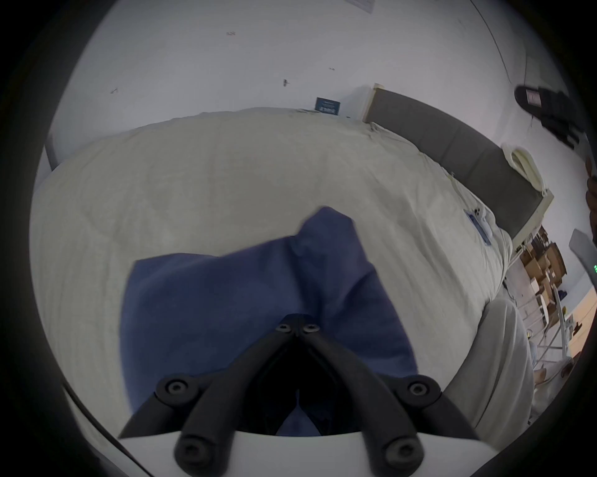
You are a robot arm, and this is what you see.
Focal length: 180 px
Estimate the camera's range to the spot at (333, 182). In millimetres, please. Leave out the unit. 321
depth from camera for the spot at (350, 185)
In millimetres, please. Leave out the unit. 328
Tell me which of the spot at (296, 273) and the spot at (324, 337) sits nearer to the lens. spot at (324, 337)
I need the actual distance from the spot at (391, 286) to the spot at (435, 161), not the on-screen one. In millimetres, please. Leave out the unit. 803
What is the distance between the camera and the spot at (167, 185) (millimetres)? Leave out the unit. 229
What distance separates the spot at (435, 161) from the camera (millimetres)? Leave out the unit. 621
How much is the distance from the spot at (324, 337) to the spot at (333, 182) (millimetres)? Leave out the unit. 294
Say the depth of the spot at (391, 286). In millimetres, please. Leave out the unit. 200
